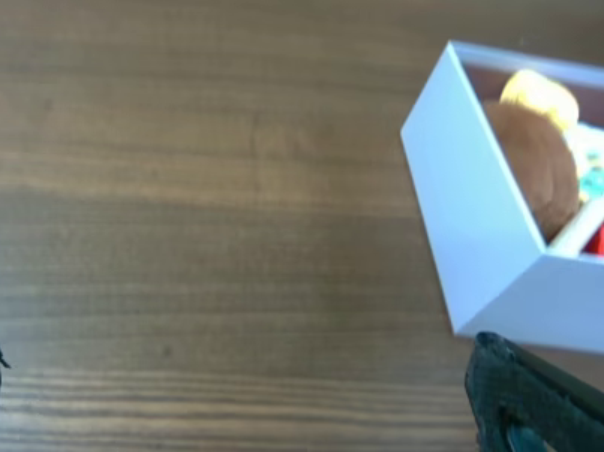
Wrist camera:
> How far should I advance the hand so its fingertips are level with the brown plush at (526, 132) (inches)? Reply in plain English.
In the pointing direction, the distance still to close between the jaws and the brown plush is 8.6 inches.
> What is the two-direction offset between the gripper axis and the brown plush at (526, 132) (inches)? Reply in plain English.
The alignment correction needed for the brown plush at (526, 132) in the gripper frame is 7.2 inches right and 1.3 inches down.
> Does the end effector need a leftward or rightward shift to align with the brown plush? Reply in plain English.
The brown plush lies to the gripper's right.
